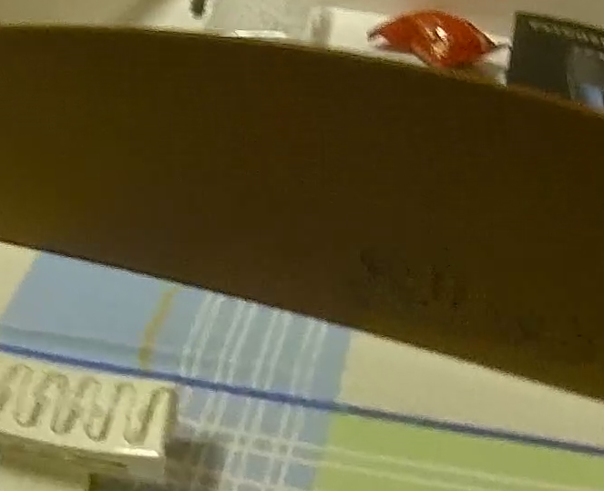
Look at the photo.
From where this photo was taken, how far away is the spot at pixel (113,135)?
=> The spot at pixel (113,135) appears at a camera distance of 222 mm.
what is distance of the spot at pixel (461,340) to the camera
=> Along the camera's viewing axis, the spot at pixel (461,340) is 238 mm out.
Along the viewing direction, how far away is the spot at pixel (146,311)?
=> Relative to the camera, the spot at pixel (146,311) sits at a depth of 269 mm.
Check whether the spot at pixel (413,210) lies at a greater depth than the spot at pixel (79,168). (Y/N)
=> N.
